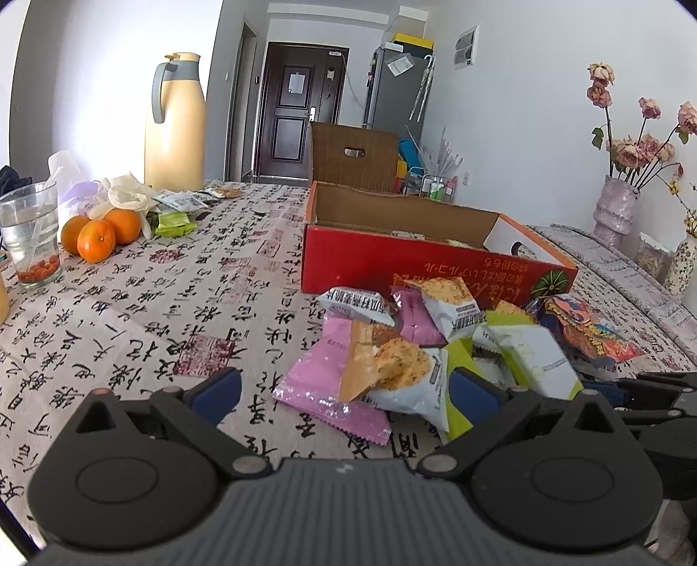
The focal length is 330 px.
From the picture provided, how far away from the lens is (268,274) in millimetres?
348

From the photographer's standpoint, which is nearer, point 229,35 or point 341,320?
point 341,320

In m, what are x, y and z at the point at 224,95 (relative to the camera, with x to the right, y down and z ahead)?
(-1.215, -1.953, 2.673)

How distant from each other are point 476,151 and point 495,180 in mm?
351

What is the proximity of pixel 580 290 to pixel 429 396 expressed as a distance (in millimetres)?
479

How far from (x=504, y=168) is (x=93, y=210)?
179.0 centimetres

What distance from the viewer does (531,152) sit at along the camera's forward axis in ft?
4.23

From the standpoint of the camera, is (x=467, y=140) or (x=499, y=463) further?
(x=467, y=140)

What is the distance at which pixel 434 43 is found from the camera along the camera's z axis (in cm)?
250.5

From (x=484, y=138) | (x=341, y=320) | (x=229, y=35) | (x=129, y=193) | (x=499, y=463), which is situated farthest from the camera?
(x=229, y=35)

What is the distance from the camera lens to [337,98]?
4204mm

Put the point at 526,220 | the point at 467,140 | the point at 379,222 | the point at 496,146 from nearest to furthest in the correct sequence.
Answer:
the point at 379,222
the point at 526,220
the point at 496,146
the point at 467,140

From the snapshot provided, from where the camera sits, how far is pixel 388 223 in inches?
20.65

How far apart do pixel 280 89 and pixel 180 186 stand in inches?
175.81

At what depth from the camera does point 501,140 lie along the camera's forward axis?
60.96 inches

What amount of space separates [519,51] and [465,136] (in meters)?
0.81

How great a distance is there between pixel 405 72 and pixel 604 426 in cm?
338.6

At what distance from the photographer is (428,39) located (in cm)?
268.3

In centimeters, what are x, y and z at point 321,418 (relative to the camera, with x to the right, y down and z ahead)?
(-1.5, 7.9, 18.9)

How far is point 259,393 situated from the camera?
0.20 metres

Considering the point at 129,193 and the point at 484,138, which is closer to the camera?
the point at 129,193

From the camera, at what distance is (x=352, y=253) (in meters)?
0.30

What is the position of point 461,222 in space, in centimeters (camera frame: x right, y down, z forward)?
(20.0, -11.6, 52.8)
